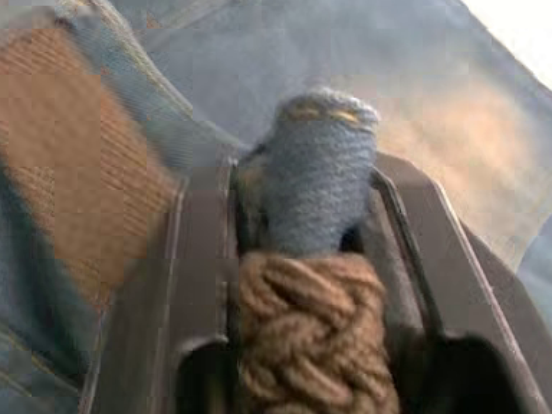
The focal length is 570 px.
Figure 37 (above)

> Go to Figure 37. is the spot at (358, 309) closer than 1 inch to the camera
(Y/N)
N
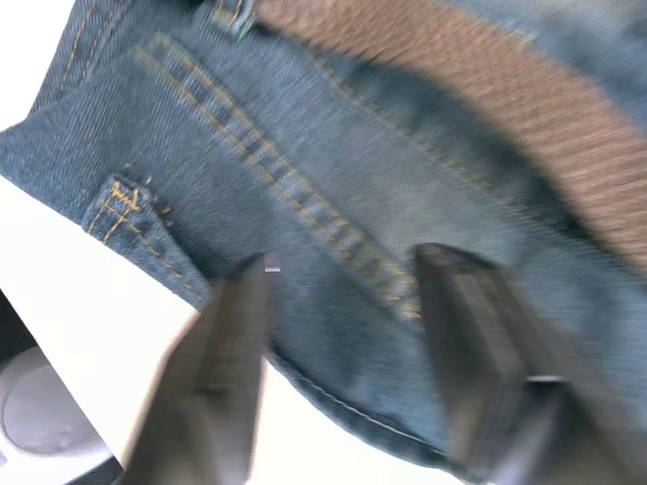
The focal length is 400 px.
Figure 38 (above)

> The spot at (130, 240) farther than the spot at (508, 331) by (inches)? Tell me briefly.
Close to 2.9 inches.
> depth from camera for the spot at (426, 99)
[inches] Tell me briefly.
5.0 inches from the camera.
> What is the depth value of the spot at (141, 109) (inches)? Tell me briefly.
I'd estimate 5.0 inches.
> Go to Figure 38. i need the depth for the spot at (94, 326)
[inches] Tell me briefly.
The camera is 5.4 inches from the spot at (94, 326).
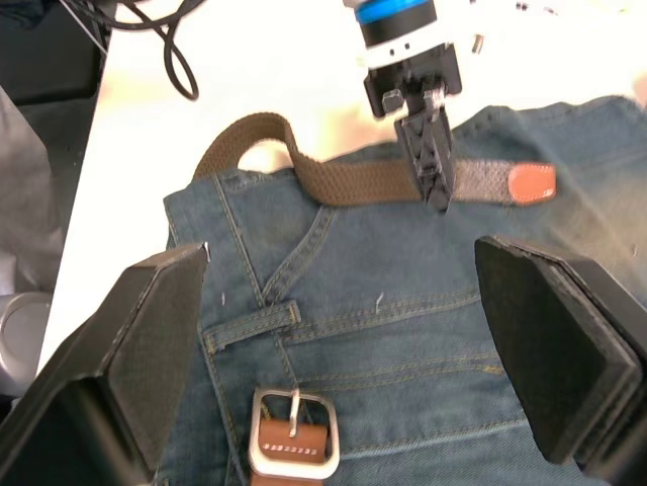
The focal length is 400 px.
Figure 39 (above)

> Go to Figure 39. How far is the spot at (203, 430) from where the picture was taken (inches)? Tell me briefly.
About 7.6 inches.
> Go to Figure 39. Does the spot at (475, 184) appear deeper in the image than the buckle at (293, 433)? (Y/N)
Y
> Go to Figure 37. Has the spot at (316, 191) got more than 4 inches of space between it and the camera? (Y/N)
N
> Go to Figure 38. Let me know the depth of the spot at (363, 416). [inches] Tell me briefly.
Around 5.1 inches.
